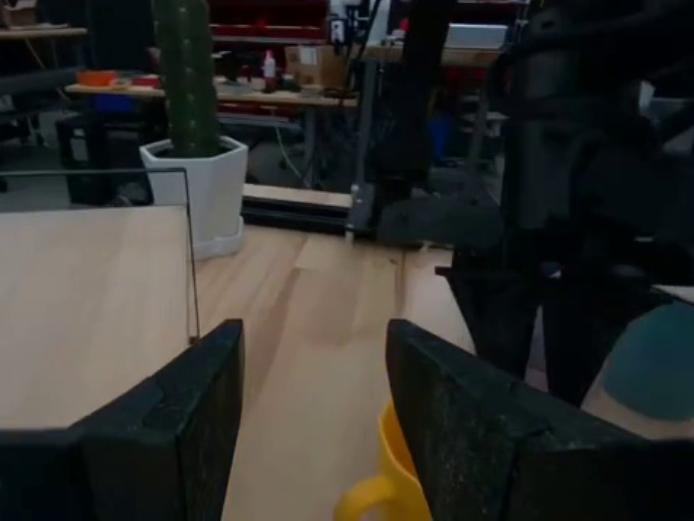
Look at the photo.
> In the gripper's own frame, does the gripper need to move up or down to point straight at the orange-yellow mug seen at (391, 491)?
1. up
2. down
2. down
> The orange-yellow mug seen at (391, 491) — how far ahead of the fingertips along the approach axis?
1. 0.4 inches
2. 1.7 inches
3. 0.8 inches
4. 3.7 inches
4. 3.7 inches
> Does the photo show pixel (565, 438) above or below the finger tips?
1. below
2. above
1. below
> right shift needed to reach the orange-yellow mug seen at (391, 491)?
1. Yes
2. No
1. Yes
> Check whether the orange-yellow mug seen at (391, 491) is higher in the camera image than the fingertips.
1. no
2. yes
1. no
